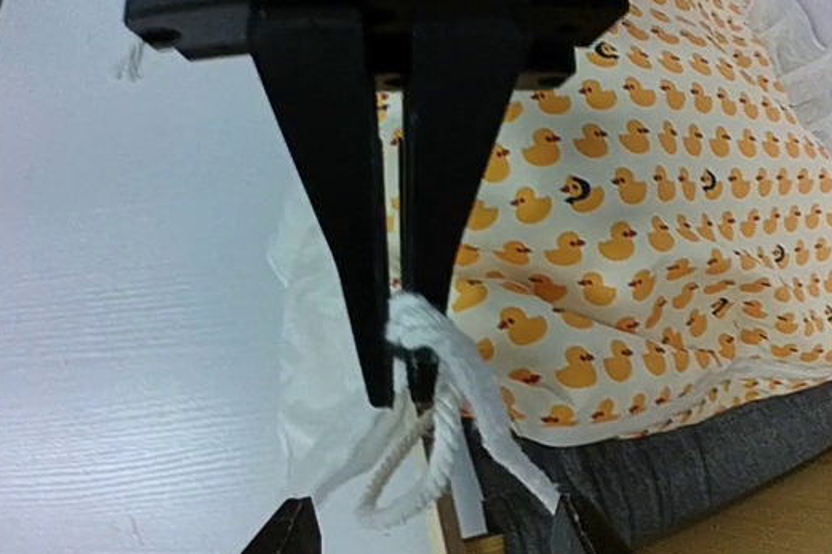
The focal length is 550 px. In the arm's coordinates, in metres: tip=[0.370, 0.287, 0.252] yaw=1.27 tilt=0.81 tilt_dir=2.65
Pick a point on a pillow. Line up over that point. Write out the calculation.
Pillow: pixel (669, 266)
Spot straight below the gripper: (362, 456)
Gap right in the image ≈ 0.121 m
Gap up in the image ≈ 0.080 m
Image right, in the arm's axes = (cos(yaw), sin(yaw)) = (cos(1.27), sin(1.27)) = (0.296, 0.955)
Image up, in the arm's axes = (-sin(yaw), cos(yaw)) = (-0.955, 0.296)
Move = gap right × image right + gap up × image up = 0.121 × (0.296, 0.955) + 0.080 × (-0.955, 0.296) = (-0.041, 0.139) m
Goal = tip + move = (0.370, 0.287) + (-0.041, 0.139) = (0.329, 0.426) m
Distance to move = √((-0.041)² + 0.139²) = 0.145 m
Lined up before moving (within 0.02 m)? 0.145 ≥ 0.02, so no
